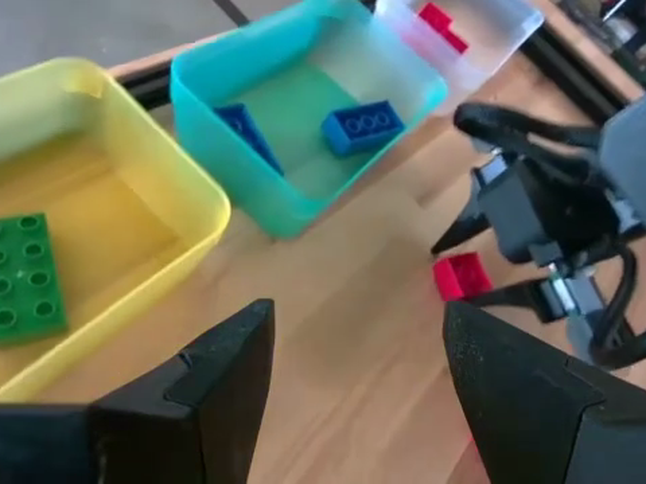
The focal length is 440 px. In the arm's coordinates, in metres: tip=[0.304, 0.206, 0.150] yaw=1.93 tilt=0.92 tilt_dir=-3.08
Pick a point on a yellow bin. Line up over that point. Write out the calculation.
Yellow bin: at (55, 256)
Going straight down, the gripper lands at: (242, 417)
Offset right in the image: about -0.114 m
Offset up in the image: about 0.078 m
Image right, in the arm's axes = (cos(yaw), sin(yaw)) = (cos(1.93), sin(1.93)) = (-0.352, 0.936)
Image up, in the arm's axes = (-sin(yaw), cos(yaw)) = (-0.936, -0.352)
Move = offset right * image right + offset up * image up = -0.114 * (-0.352, 0.936) + 0.078 * (-0.936, -0.352) = (-0.033, -0.134) m
Goal = tip + move = (0.304, 0.206) + (-0.033, -0.134) = (0.271, 0.072) m
Length of the move = sqrt((-0.033)^2 + (-0.134)^2) = 0.138 m
Lined up to begin with (within 0.02 m)? 0.138 >= 0.02, so no
